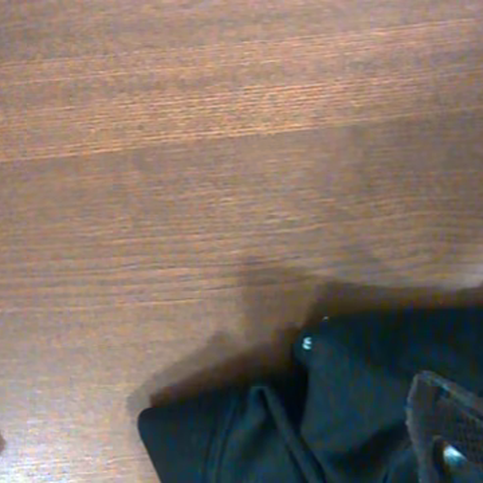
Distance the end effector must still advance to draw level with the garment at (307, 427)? That'd be 0.106 m.
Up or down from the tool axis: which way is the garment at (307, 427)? Go down.
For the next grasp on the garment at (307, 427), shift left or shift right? Right.
